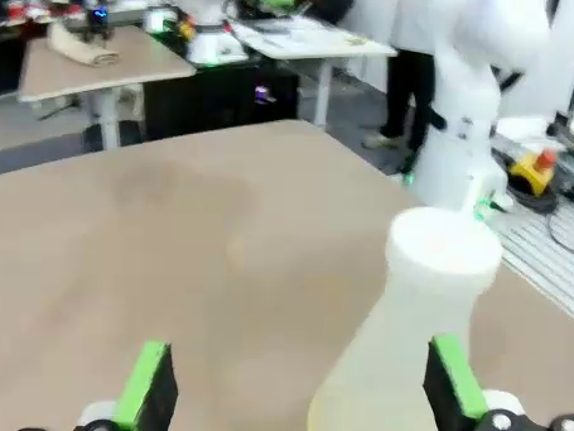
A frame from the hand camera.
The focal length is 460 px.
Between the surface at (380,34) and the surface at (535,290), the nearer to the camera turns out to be the surface at (535,290).
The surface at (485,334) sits 36.6 cm from the camera.
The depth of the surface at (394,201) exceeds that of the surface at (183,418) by 26.7 cm.
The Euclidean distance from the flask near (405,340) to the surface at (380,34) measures 379.7 cm.
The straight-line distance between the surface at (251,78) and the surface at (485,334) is 149.2 cm.
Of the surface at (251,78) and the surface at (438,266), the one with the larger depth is the surface at (251,78).
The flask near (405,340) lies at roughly 19.7 cm from the camera.
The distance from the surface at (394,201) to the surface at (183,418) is 37.2 cm.
